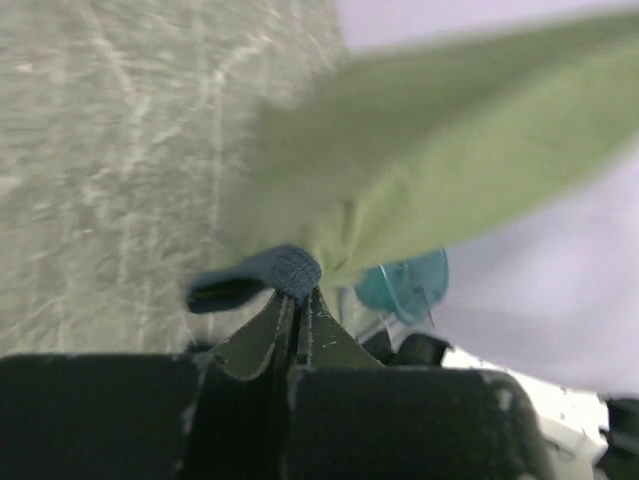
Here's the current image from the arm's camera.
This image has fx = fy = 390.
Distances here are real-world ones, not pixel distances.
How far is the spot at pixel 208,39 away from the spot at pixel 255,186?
211 millimeters
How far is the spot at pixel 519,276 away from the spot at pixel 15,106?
776 millimeters
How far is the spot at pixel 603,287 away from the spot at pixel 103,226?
749 millimeters
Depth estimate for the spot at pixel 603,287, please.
652 millimeters
